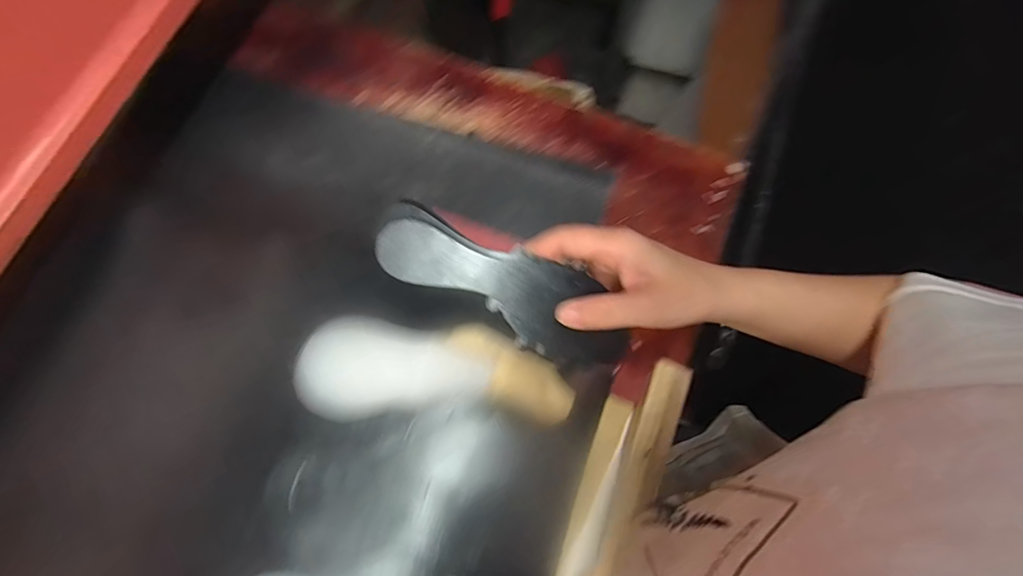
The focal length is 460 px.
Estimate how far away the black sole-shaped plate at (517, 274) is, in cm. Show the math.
Opposite edges: (381, 218), (627, 347)
True size ≈ 17.6 cm
Apparent size = sqrt((627 - 381)^2 + (347 - 218)^2) = 278 px
Distance from the camera = focal length * true size / apparent size = 460 * 17.6 / 278 = 29.1 cm
